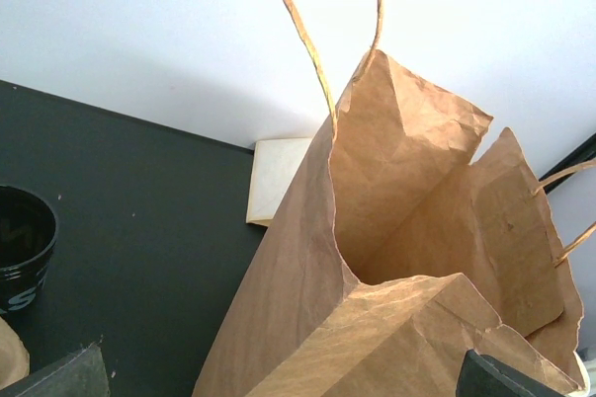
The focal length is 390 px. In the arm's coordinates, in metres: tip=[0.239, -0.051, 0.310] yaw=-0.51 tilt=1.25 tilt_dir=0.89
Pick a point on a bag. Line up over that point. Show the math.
Bag: at (380, 297)
Spot straight below the gripper: below the image
Gap right in the image ~ 0.045 m
Gap up in the image ~ 0.044 m
Image right, in the arm's axes = (cos(yaw), sin(yaw)) = (cos(-0.51), sin(-0.51)) = (0.873, -0.488)
Image up, in the arm's axes = (-sin(yaw), cos(yaw)) = (0.488, 0.873)
Move = gap right * image right + gap up * image up = 0.045 * (0.873, -0.488) + 0.044 * (0.488, 0.873) = (0.061, 0.016) m
New position = tip + move = (0.239, -0.051) + (0.061, 0.016) = (0.300, -0.035) m
Distance to move = sqrt(0.061**2 + 0.016**2) = 0.063 m
Lined up before the move (within 0.02 m)? 0.063 >= 0.02, so no
